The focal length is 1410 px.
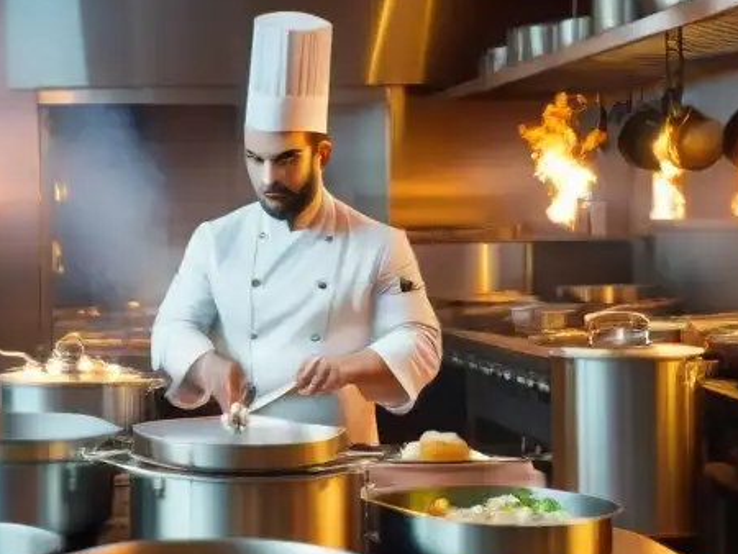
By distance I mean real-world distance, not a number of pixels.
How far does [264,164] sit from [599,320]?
1.98 meters

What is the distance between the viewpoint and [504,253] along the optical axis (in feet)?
20.2

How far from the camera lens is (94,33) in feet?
21.4

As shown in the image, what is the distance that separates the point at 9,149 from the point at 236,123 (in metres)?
1.11

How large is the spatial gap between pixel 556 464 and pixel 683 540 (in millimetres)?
433

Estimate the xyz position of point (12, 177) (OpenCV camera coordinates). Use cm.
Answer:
(-172, -48, 664)

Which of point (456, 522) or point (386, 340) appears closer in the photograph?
point (456, 522)

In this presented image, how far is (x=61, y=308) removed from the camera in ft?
21.8

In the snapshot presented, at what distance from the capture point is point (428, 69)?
6.76 meters

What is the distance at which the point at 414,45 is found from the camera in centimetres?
672

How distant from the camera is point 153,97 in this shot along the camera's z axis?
659 cm

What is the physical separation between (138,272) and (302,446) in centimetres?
527

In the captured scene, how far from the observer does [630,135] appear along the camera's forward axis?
5174mm

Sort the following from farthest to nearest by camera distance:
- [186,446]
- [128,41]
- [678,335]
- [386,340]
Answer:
[128,41] > [678,335] > [386,340] > [186,446]

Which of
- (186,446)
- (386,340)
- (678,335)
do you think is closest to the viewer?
(186,446)

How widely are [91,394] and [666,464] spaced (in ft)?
6.13

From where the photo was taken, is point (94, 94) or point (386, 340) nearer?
point (386, 340)

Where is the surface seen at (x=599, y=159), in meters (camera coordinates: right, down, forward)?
(1.09, -0.56, 6.87)

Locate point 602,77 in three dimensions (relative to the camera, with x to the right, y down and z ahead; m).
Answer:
(0.93, -0.81, 5.82)

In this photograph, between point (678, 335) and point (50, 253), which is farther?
point (50, 253)

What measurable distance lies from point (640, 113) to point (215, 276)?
236 centimetres

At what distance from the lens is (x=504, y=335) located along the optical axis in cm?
560

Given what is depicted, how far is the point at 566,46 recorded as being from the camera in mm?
5075
